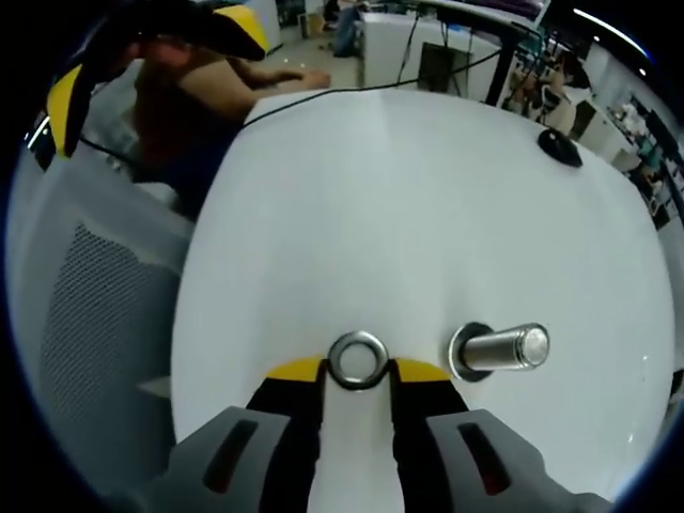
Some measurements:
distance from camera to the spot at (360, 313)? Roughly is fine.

About 136 mm.

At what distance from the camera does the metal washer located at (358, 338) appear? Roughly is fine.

About 126 mm.

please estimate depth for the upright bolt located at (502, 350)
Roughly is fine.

About 74 mm.

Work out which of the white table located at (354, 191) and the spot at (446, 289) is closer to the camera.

The spot at (446, 289).

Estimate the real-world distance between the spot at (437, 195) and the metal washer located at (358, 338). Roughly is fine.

About 129 mm.

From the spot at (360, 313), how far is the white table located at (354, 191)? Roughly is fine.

About 95 mm.

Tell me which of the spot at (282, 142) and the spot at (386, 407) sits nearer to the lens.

The spot at (386, 407).

